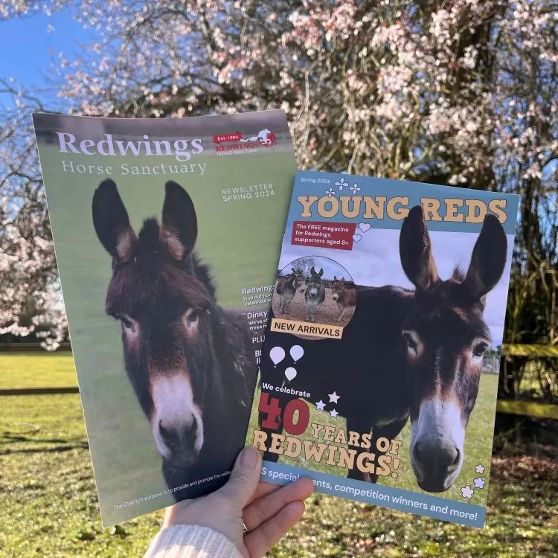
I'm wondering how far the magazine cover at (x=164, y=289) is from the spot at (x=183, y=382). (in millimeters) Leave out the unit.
67

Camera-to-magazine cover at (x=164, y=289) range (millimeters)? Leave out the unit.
507

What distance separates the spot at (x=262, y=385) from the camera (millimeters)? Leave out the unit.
513

